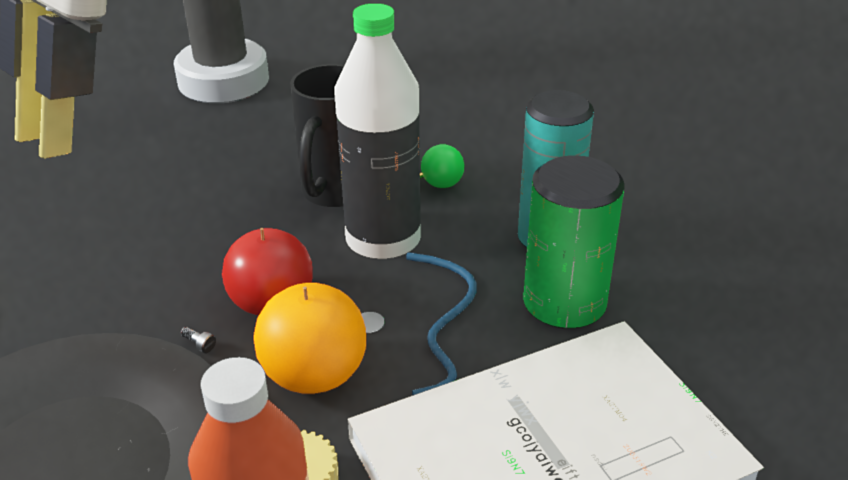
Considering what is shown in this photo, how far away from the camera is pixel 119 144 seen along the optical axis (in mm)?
940

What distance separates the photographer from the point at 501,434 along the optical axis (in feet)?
1.990

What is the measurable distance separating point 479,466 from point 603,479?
0.255 feet

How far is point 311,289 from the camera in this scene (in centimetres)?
64.6

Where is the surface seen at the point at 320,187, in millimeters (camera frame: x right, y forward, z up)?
(-92, 822, 47)

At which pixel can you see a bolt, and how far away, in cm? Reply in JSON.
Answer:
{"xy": [200, 340], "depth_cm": 69.1}

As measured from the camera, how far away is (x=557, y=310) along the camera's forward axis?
0.703 metres

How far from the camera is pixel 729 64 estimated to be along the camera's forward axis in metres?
1.070

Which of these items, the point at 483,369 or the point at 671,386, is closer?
the point at 671,386

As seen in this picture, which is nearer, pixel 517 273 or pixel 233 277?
pixel 233 277

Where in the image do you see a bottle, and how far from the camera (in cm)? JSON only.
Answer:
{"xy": [379, 140], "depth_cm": 71.8}

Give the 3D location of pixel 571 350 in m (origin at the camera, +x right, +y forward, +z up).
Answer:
(0.107, 0.668, -0.080)

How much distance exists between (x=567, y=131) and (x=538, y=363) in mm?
182

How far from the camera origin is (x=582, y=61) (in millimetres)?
1079

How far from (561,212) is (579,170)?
43mm

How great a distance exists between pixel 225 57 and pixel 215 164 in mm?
149

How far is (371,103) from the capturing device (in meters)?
0.700

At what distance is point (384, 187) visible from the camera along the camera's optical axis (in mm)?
745

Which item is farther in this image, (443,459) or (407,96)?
(407,96)
